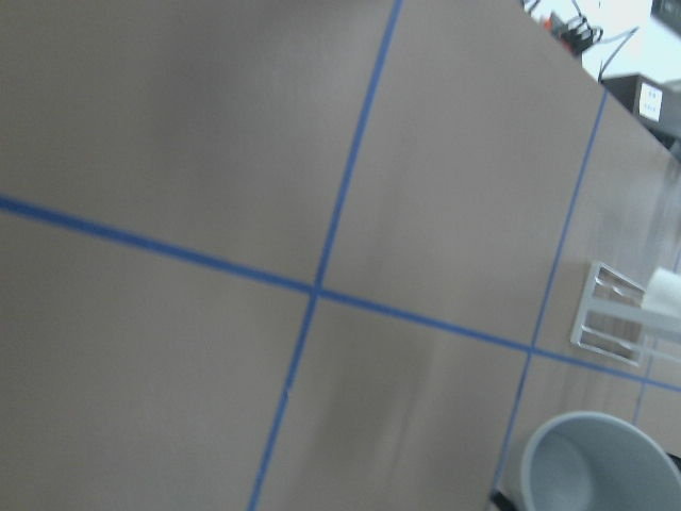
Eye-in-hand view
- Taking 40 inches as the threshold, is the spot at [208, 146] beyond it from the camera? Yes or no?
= No.
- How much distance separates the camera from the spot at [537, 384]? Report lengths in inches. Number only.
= 29.6
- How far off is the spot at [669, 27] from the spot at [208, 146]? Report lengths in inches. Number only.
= 41.6
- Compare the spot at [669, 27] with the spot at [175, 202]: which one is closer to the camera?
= spot at [175, 202]
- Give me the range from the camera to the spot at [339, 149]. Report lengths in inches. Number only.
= 19.5
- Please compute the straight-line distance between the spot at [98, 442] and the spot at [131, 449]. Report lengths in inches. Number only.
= 1.1
